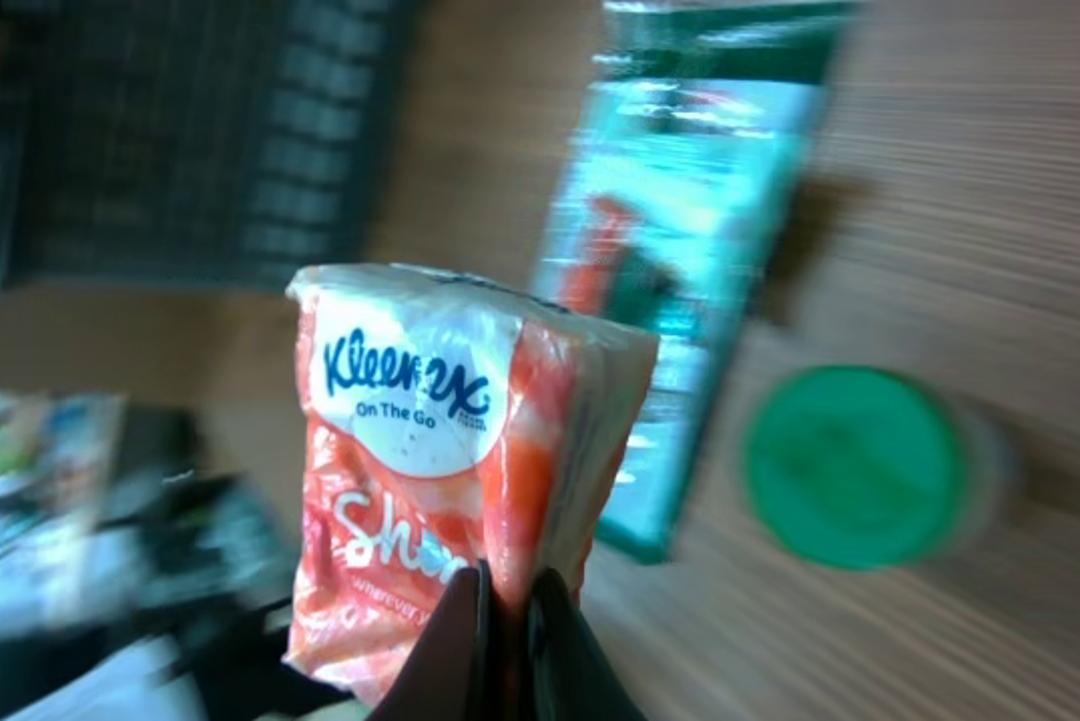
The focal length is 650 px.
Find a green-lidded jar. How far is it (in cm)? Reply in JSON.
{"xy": [880, 462], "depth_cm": 19.5}
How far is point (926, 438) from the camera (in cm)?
18.7
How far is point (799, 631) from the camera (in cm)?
28.9
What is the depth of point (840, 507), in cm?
20.2
